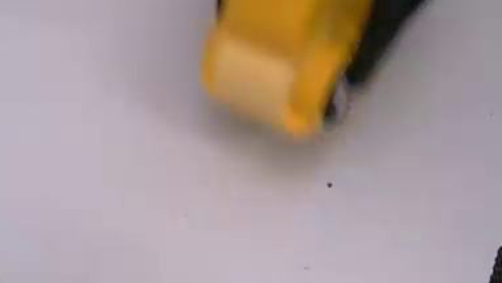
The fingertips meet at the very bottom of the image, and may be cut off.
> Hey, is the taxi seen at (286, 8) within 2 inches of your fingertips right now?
No
